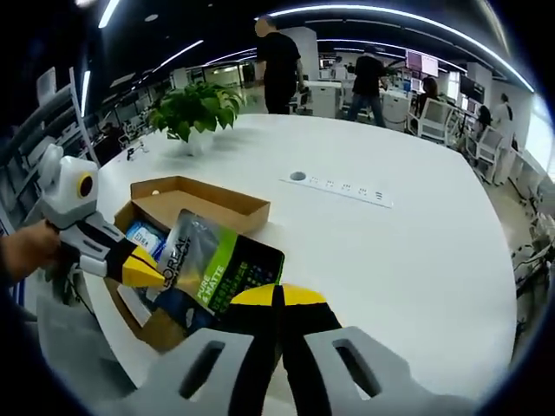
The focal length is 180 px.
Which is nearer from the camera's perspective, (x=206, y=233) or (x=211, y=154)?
(x=206, y=233)

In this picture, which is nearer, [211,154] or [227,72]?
[211,154]

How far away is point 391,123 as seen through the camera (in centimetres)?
216.9

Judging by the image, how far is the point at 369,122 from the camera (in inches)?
93.26

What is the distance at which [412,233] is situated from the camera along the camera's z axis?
11.55 inches

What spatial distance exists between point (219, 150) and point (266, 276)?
0.644 meters

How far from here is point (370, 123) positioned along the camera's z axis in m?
2.359

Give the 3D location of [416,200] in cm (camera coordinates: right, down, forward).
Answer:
(34.4, -1.1, 35.9)

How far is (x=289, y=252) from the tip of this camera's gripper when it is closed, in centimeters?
18.1

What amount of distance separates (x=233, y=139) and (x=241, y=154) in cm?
18.6

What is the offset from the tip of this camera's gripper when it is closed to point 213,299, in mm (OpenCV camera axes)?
(-68, 28, 11)

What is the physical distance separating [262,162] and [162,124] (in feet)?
1.358

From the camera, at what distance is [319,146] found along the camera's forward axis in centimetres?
60.8

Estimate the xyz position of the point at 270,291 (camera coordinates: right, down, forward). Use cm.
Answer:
(-0.5, 5.1, 9.9)

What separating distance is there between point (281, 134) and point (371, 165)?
1.295 feet

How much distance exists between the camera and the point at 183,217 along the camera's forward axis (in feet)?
0.585

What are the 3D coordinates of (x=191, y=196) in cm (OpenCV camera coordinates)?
(-22.0, -2.2, 42.6)

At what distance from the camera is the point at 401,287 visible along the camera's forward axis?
0.729ft

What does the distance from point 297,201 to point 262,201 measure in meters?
0.094

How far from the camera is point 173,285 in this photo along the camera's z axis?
5.96 inches

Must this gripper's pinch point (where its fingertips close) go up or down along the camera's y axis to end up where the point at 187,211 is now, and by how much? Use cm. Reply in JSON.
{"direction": "up", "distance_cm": 4.9}

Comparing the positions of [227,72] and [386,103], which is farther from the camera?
[227,72]

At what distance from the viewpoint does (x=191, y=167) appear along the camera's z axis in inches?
23.49

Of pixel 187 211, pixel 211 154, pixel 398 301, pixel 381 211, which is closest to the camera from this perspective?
pixel 187 211

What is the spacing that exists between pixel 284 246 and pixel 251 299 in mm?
231

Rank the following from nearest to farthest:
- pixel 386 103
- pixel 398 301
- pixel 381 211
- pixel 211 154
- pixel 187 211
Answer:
pixel 187 211, pixel 398 301, pixel 381 211, pixel 211 154, pixel 386 103

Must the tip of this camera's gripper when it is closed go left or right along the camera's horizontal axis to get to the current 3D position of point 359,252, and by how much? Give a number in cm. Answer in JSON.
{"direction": "right", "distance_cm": 12.9}
